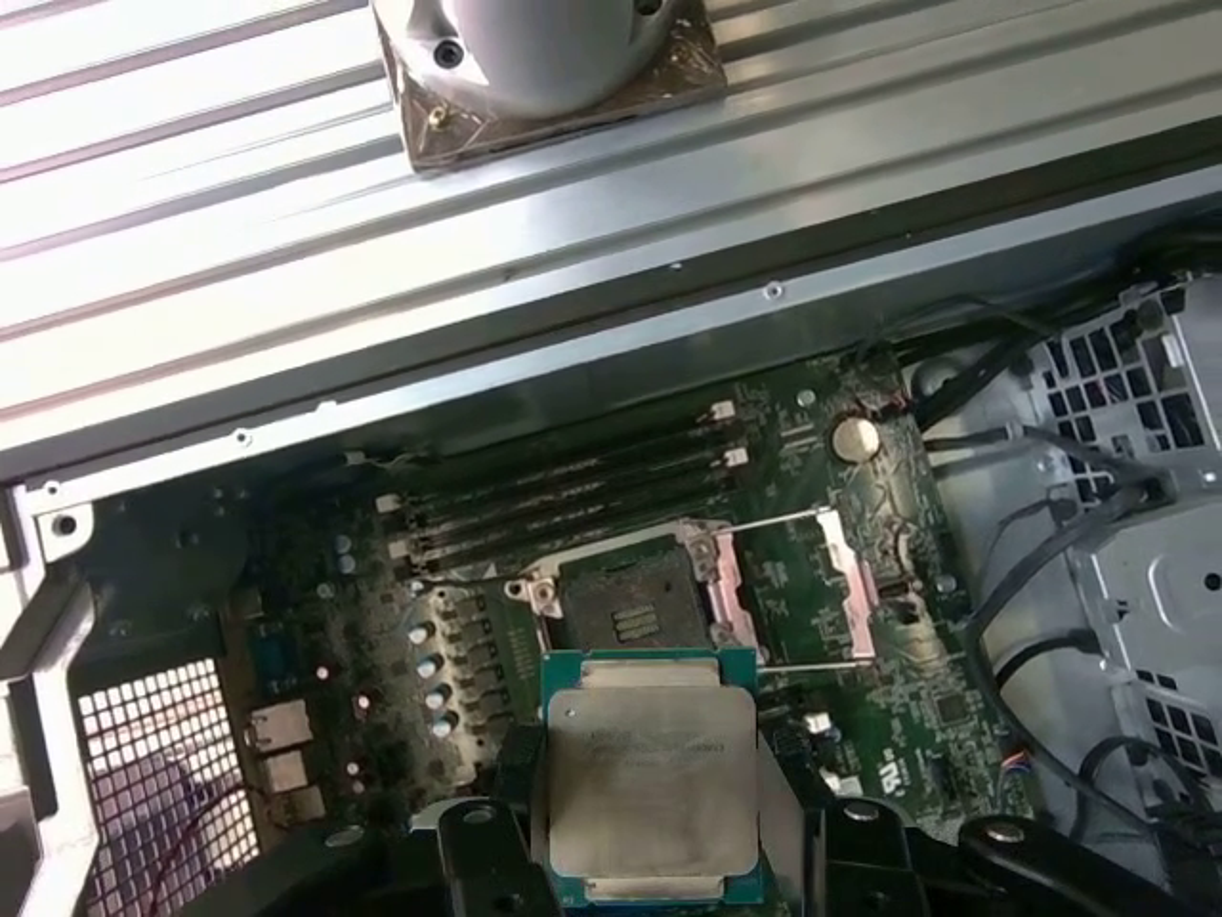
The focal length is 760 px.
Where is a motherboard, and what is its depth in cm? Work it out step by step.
Location: (757, 511)
Opposite edges: (253, 725), (963, 582)
Span in pixels = sqrt((963 - 253)^2 + (725 - 582)^2) = 724 px
True span: about 30.2 cm
Depth = focal length * true span / span in pixels = 760 * 30.2 / 724 = 31.7 cm
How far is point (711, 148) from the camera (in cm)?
36.8
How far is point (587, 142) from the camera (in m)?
0.370
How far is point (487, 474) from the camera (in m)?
0.335
